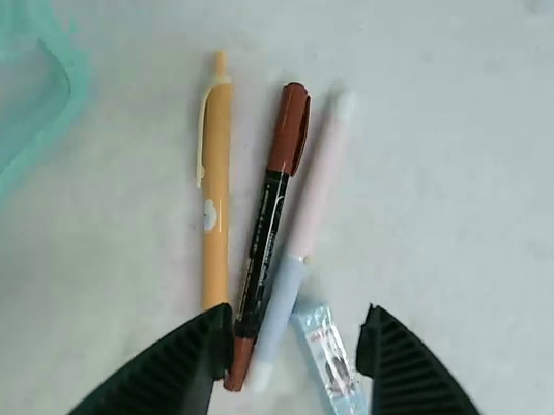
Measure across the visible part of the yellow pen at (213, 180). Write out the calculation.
True span ≈ 1.4 cm
Opposite edges: (197, 180), (228, 180)
Span in pixels = 228 - 197 = 31 px
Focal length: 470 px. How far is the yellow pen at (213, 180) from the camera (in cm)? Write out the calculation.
Distance from the camera = focal length × true span / span in pixels = 470 × 1.4 / 31 = 21.2 cm
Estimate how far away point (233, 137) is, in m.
0.213
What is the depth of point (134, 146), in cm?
20.7
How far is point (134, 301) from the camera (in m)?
0.209
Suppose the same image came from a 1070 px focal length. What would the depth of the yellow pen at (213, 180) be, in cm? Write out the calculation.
Distance from the camera = focal length × true span / span in pixels = 1070 × 1.4 / 31 = 48.3 cm
